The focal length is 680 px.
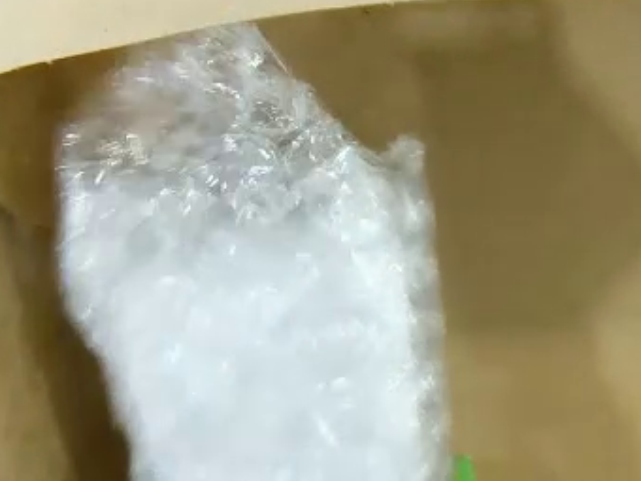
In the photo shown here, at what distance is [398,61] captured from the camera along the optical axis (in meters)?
0.165

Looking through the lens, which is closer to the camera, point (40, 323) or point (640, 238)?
point (40, 323)

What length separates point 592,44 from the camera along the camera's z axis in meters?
0.157

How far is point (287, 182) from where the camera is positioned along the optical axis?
0.089 meters

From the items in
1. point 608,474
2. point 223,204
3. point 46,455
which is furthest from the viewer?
point 608,474

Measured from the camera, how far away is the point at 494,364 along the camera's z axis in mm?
179

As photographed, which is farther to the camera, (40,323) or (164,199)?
(40,323)

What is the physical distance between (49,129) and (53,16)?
4.4 cm

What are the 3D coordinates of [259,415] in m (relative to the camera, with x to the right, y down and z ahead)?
(-0.009, 0.025, 0.096)

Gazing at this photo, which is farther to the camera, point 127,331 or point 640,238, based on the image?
point 640,238

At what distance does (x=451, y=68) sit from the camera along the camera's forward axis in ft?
0.536

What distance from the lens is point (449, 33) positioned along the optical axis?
0.532ft

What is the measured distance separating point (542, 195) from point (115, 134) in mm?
113

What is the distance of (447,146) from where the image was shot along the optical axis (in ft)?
0.551

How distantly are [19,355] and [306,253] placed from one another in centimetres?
6.9

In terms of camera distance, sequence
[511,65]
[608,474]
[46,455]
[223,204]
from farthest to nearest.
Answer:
[608,474], [511,65], [46,455], [223,204]

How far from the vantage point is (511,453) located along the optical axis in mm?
185

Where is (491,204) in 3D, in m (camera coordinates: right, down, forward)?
(0.043, -0.009, 0.170)

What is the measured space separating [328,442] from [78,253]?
45mm

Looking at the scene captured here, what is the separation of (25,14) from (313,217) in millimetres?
49

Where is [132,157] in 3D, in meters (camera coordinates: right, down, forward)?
(-0.025, -0.012, 0.090)

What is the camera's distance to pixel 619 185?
6.44 inches

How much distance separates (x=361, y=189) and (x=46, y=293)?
76 mm
